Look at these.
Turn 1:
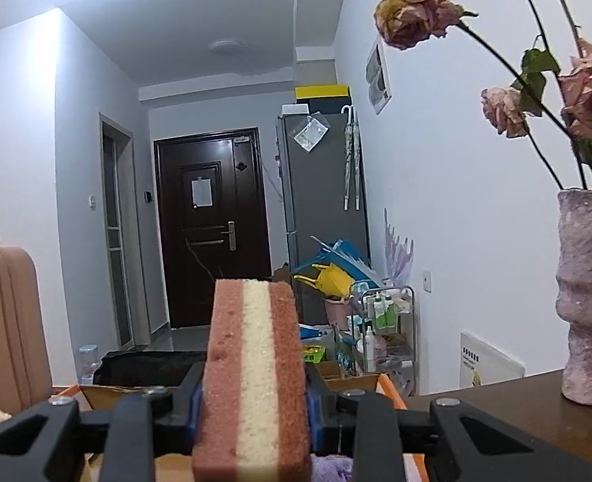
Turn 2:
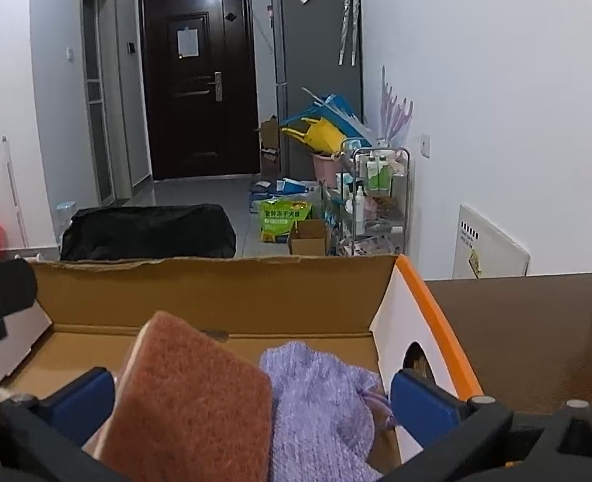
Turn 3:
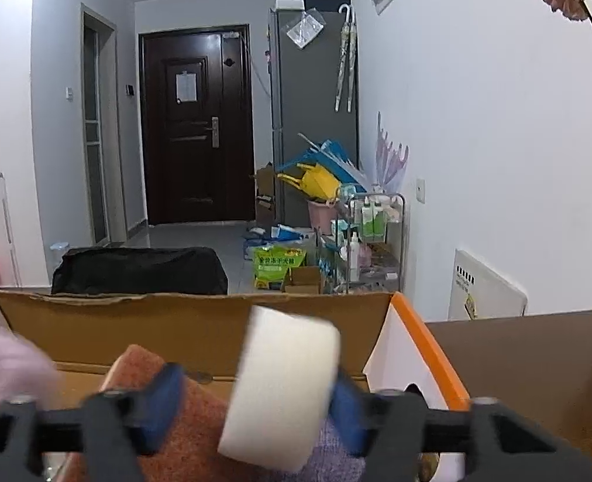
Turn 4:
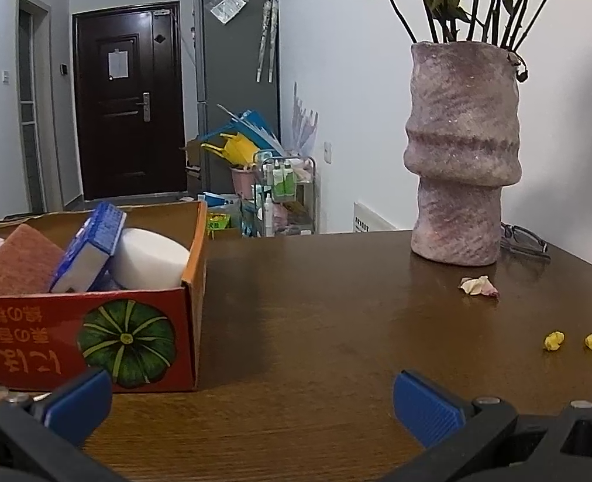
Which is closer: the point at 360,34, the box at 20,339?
The box at 20,339
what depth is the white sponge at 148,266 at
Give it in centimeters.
29.1 cm
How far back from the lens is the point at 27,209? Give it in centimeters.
299.7 cm
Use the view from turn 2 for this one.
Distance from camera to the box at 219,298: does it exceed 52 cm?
No
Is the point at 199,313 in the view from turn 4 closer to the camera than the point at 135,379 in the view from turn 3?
No
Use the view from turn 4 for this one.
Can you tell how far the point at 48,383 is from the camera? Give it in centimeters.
23.0 cm
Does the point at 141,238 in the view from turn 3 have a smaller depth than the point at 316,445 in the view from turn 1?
No
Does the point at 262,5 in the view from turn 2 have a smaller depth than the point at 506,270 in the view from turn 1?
No
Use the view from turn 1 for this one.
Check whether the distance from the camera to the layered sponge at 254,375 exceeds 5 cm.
Yes
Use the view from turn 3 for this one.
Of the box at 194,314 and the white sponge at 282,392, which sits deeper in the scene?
The box
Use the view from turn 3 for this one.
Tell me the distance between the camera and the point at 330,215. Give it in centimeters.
238.9 cm
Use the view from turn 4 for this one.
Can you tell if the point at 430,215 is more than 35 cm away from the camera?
Yes
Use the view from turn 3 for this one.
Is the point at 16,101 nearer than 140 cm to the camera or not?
No
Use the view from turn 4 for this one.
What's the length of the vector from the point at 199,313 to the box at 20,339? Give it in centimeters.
12.1 cm
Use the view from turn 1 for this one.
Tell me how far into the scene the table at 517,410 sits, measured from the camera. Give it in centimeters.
41.9 cm
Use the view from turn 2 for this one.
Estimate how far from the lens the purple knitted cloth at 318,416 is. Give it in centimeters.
18.9 cm
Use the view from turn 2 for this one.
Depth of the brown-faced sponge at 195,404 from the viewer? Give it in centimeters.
17.0 cm
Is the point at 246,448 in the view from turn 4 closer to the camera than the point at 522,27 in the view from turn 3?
Yes
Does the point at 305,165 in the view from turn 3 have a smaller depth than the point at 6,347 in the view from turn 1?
No
